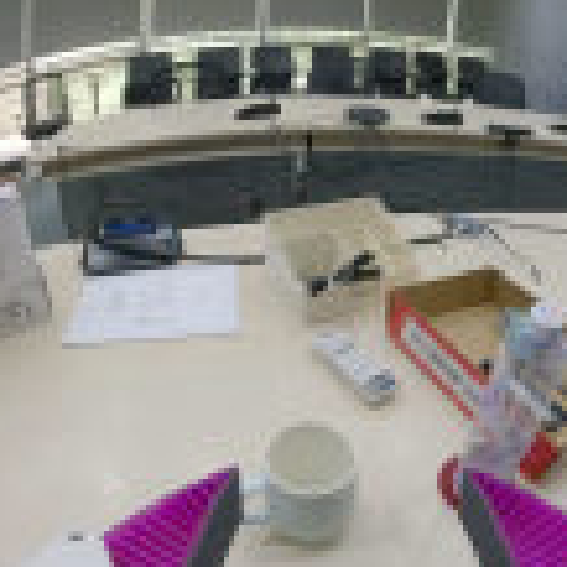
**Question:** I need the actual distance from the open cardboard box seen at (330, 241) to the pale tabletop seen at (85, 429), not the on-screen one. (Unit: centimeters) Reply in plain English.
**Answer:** Straight-line distance, the open cardboard box seen at (330, 241) to the pale tabletop seen at (85, 429): 48 centimeters.

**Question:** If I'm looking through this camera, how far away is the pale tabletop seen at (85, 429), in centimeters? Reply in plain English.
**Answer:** The pale tabletop seen at (85, 429) is at a depth of 52 centimeters.

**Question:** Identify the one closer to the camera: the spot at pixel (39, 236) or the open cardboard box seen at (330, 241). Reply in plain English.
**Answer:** Between the spot at pixel (39, 236) and the open cardboard box seen at (330, 241), the one more in the foreground is the open cardboard box seen at (330, 241).

